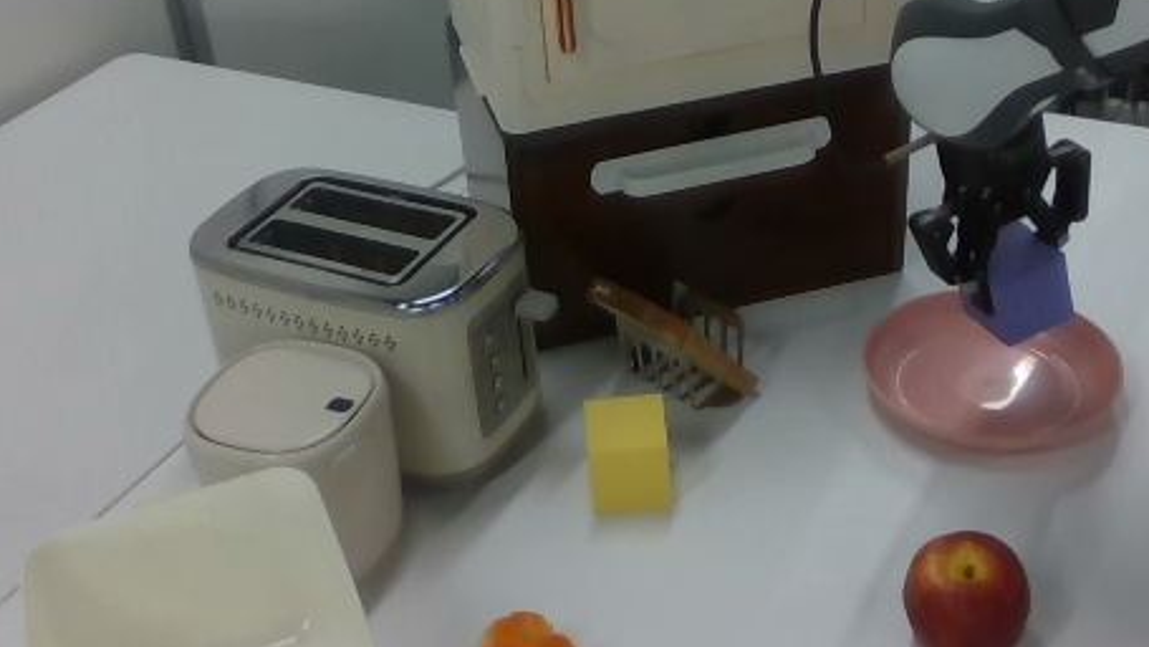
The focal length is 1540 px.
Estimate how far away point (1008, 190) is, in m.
1.117
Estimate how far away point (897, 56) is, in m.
0.925
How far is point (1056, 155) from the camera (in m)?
1.126
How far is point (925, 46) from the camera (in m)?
0.902
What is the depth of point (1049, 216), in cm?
113.3
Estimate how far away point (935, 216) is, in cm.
111.5
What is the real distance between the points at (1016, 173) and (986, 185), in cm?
2.2
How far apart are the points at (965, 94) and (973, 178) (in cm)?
20.4
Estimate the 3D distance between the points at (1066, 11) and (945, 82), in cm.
9.5
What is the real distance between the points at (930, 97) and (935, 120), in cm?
1.7
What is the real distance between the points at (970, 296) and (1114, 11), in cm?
39.6
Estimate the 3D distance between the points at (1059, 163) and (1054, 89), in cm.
28.9
